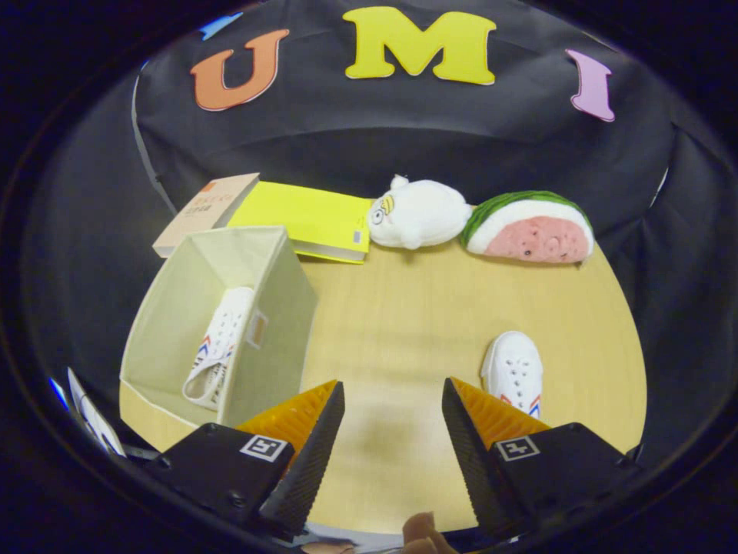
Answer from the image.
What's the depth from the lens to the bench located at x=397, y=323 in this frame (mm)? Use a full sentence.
In this image, the depth of the bench located at x=397, y=323 is roughly 376 mm.
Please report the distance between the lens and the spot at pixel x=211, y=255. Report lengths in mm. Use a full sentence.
From the lens, the spot at pixel x=211, y=255 is about 350 mm away.
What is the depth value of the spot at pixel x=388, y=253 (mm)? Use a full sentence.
The distance from the camera to the spot at pixel x=388, y=253 is 473 mm.
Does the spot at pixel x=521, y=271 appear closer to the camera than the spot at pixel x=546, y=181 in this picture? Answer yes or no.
Yes.
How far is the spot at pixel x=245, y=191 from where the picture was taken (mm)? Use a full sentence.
The z-distance from the camera to the spot at pixel x=245, y=191 is 487 mm.
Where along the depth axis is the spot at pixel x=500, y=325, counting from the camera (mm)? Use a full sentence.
Along the camera's viewing axis, the spot at pixel x=500, y=325 is 351 mm out.
